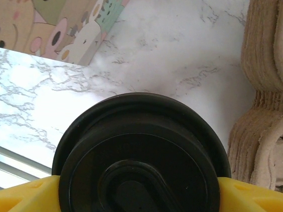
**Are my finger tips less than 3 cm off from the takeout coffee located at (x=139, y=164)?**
Yep

